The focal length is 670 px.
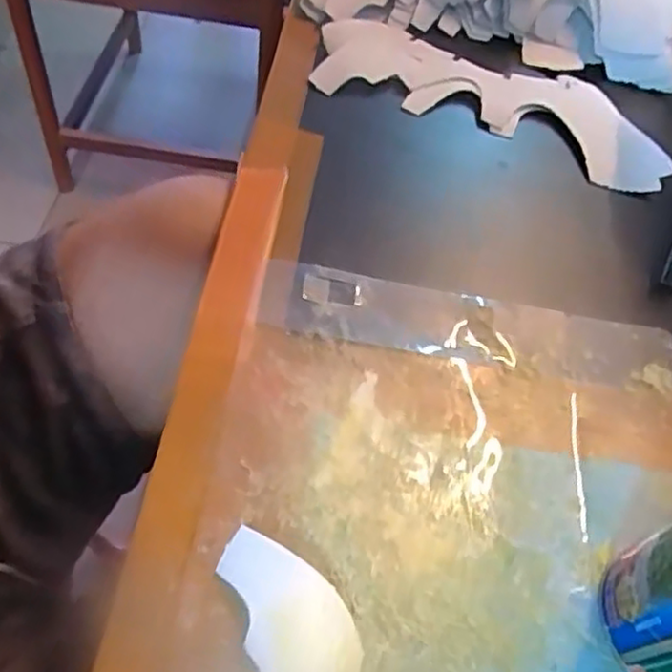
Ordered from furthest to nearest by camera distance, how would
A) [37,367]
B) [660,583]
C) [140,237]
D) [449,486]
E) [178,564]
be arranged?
[140,237] > [37,367] > [449,486] > [178,564] > [660,583]

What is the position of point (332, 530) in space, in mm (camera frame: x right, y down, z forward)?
(-2, 80, 279)

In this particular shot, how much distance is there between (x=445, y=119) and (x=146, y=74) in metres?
1.552

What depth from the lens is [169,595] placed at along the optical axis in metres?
0.261

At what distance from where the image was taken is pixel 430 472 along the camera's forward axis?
0.302 metres

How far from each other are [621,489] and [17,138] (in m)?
1.762

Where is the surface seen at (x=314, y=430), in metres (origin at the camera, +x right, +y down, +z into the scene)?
(-0.010, 0.043, 0.304)

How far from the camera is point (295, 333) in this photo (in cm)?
33.1

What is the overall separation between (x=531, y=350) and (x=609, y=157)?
0.165 meters

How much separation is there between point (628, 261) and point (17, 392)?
367mm

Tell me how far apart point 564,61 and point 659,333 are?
0.783 ft

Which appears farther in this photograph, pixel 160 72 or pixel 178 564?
pixel 160 72

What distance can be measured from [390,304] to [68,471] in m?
0.221

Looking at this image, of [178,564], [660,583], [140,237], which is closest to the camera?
[660,583]

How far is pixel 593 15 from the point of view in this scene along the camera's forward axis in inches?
19.03

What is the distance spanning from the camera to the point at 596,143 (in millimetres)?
437

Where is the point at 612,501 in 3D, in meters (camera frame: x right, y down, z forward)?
(0.124, 0.074, 0.308)

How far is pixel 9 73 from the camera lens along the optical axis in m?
1.616

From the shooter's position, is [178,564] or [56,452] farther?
[56,452]

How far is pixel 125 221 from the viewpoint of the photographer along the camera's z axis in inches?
16.99

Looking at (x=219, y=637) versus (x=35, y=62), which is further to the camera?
(x=35, y=62)

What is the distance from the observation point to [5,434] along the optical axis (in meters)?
0.390

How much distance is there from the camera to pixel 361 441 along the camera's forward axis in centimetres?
30.5
